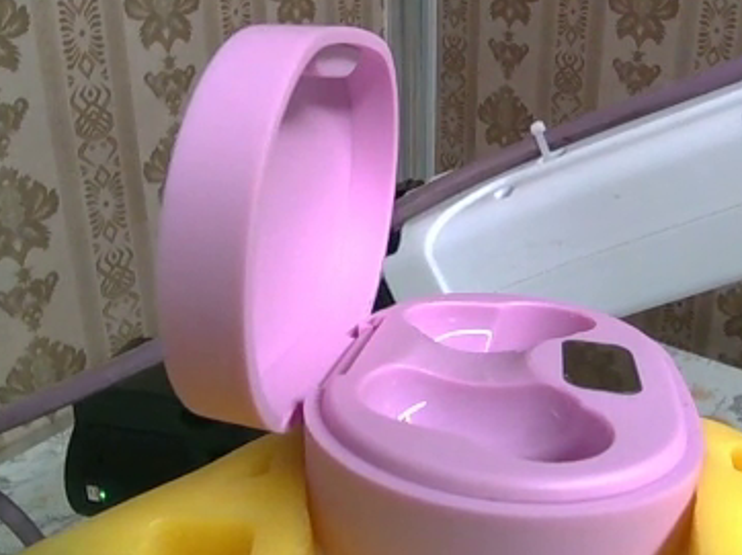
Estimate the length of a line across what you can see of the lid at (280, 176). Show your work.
Real size ≈ 3.7 cm
Opposite edges: (245, 425), (302, 27)
Size in the image = √((302 − 245)² + (425 − 27)²) = 402 px
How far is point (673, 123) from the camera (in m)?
0.229
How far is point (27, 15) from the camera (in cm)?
54.6
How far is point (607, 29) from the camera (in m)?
0.752
